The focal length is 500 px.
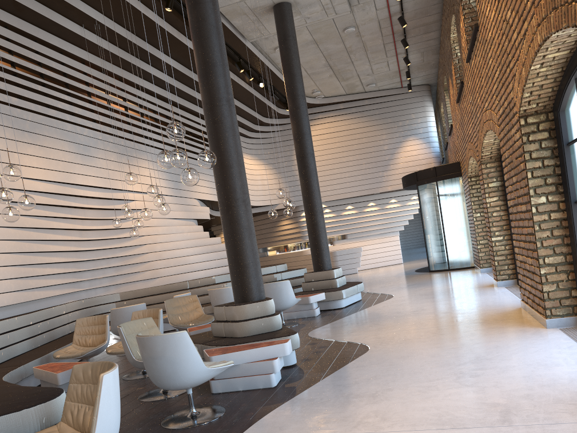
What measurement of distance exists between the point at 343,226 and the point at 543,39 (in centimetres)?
1497

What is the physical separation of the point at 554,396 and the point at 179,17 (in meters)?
9.40

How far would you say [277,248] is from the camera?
2019 cm

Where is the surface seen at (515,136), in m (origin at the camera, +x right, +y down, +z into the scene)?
(2.46, -0.86, 5.63)

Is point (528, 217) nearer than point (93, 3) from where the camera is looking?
Yes

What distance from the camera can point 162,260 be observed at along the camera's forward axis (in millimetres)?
10582

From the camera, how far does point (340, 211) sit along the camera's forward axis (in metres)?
18.7

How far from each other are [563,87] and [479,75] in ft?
10.1

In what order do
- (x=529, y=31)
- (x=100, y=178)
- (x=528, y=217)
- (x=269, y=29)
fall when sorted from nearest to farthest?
(x=529, y=31)
(x=528, y=217)
(x=100, y=178)
(x=269, y=29)

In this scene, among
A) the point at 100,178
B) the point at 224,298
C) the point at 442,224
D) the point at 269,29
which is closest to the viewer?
the point at 224,298

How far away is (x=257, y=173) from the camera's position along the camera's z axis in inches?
703

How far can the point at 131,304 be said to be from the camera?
1007 cm

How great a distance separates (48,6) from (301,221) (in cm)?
1167

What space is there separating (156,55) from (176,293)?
4919mm

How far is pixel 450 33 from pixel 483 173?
3898 millimetres

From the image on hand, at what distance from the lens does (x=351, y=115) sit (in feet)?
59.5

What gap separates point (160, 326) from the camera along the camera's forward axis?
6047mm

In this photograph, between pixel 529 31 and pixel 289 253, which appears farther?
pixel 289 253

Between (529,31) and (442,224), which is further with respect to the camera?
(442,224)

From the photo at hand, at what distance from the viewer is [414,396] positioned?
368cm

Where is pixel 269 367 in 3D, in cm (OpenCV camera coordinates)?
(-18, 140, 457)

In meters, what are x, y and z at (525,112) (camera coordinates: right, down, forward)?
(2.42, -1.05, 5.33)

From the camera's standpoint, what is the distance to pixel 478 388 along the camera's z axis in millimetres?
3650
